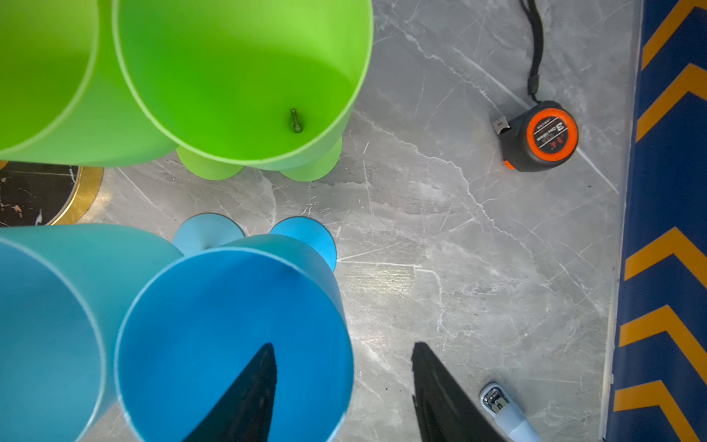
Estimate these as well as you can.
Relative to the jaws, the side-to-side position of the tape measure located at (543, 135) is 18.1 cm right.
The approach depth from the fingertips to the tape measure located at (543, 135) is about 16.5 cm.
